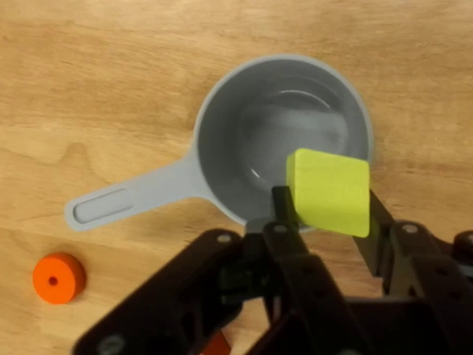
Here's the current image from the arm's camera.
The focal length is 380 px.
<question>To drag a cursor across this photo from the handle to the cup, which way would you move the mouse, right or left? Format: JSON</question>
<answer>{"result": "right"}</answer>
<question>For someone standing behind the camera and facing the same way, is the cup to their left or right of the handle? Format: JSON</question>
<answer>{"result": "right"}</answer>
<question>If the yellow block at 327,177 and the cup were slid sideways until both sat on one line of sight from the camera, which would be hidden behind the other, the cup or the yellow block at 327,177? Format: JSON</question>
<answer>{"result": "the cup"}</answer>
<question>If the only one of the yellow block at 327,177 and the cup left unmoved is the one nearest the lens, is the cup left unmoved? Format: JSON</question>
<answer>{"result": "no"}</answer>
